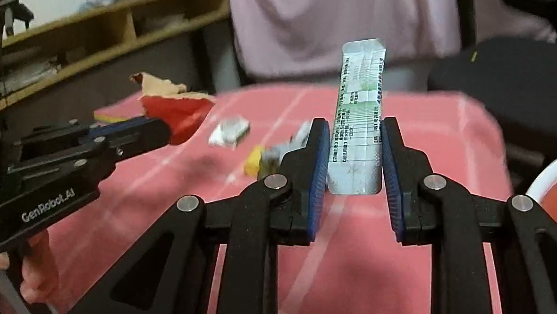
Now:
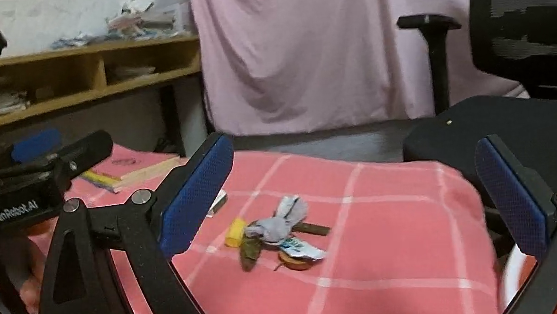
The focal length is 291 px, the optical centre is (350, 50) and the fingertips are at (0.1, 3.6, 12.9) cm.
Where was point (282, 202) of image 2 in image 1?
[301, 129]
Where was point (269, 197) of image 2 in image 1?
[290, 126]
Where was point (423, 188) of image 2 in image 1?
[443, 118]
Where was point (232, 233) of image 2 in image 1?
[251, 161]
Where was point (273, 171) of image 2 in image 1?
[294, 103]
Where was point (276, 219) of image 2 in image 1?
[293, 144]
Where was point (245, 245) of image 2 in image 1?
[262, 170]
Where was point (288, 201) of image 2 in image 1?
[305, 128]
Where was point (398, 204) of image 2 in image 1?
[416, 131]
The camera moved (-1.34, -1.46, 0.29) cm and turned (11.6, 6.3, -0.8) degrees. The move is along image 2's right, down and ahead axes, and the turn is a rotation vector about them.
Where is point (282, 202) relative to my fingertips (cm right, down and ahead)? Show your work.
Same point in image 1: (301, 129)
Lens distortion: too large to triangulate
Estimated depth ≈ 23.5 cm
Right of the camera ≈ -6.2 cm
Down from the camera ≈ 13.8 cm
From the fingertips = (right, down, depth) − fingertips = (-6.2, 13.8, 23.5) − (0.1, 3.6, 12.9) = (-6.3, 10.2, 10.6) cm
If I closed now, would that point be between the fingertips? no
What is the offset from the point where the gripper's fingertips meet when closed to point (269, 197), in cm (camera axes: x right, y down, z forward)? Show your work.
Same point in image 1: (290, 126)
Lens distortion: too large to triangulate
Estimated depth ≈ 27.8 cm
Right of the camera ≈ -8.7 cm
Down from the camera ≈ 15.9 cm
From the fingertips = (right, down, depth) − fingertips = (-8.7, 15.9, 27.8) − (0.1, 3.6, 12.9) = (-8.8, 12.3, 14.9) cm
If I closed now, would that point be between the fingertips? no
